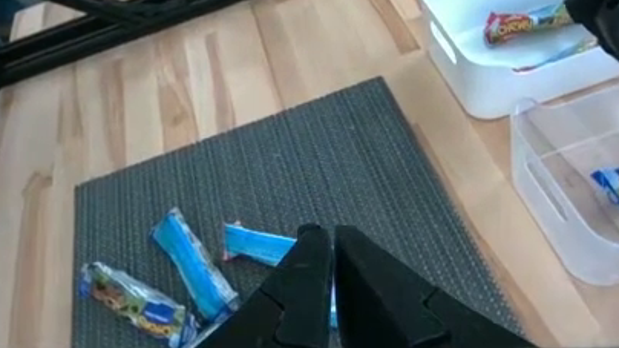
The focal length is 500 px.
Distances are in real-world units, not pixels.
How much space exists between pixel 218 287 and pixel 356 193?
149 millimetres

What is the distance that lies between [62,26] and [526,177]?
644 mm

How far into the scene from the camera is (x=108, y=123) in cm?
59.0

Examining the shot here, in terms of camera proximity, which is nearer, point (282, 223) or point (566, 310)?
point (566, 310)

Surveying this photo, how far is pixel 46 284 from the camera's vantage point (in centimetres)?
47.3

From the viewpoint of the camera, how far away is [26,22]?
0.75m

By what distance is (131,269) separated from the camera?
464 mm

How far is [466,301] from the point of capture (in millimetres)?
386

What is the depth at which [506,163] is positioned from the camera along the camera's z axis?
1.471 feet

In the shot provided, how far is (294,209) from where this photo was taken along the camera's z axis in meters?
0.47

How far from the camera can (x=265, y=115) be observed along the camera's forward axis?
54.2 centimetres

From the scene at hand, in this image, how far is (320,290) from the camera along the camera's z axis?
75mm

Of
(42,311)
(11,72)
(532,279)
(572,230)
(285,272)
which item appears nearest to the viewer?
(285,272)

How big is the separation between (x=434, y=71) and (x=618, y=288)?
0.27 meters

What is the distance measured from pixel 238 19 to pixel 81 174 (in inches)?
11.09

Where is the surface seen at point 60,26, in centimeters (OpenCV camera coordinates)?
(-35.9, -21.2, 69.9)

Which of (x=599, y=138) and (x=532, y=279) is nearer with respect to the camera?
(x=532, y=279)

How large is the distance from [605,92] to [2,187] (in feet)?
2.12

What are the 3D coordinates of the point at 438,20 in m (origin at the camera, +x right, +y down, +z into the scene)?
(0.118, -0.140, 0.456)

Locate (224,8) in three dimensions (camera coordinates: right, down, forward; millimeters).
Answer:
(-117, -227, 676)

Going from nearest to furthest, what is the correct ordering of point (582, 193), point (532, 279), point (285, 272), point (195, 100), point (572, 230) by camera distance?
point (285, 272), point (572, 230), point (532, 279), point (582, 193), point (195, 100)

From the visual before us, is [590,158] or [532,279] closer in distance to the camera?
[532,279]

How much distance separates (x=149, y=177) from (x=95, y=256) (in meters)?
0.10
